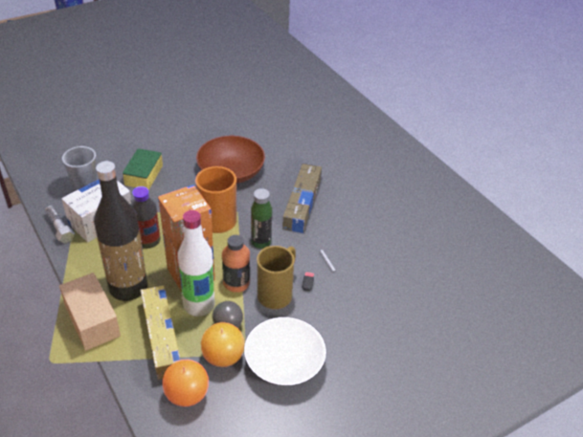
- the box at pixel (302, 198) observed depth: 149 cm
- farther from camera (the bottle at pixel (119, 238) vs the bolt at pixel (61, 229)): The bolt
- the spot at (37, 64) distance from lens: 191 cm
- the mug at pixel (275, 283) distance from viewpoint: 127 cm
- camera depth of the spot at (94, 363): 216 cm
